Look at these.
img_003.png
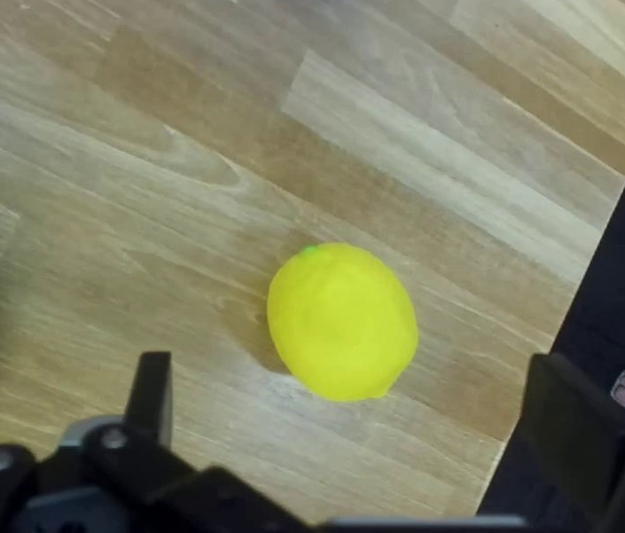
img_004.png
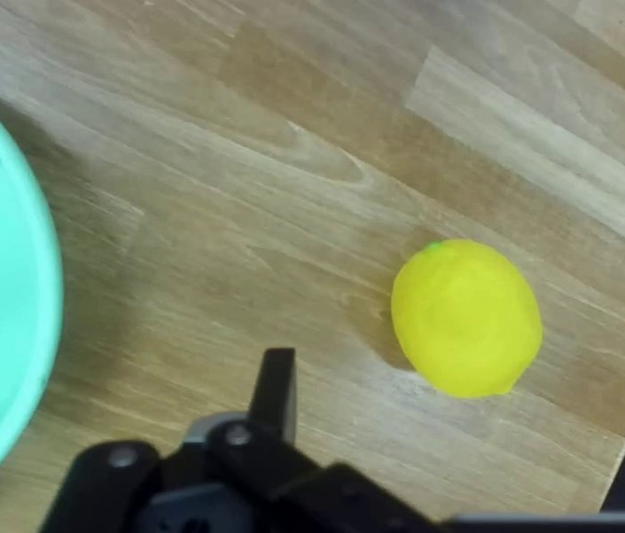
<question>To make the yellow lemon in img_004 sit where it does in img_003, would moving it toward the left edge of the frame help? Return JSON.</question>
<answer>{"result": "yes"}</answer>
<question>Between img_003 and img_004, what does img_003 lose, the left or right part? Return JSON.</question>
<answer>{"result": "left"}</answer>
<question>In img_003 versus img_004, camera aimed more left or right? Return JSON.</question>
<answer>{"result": "right"}</answer>
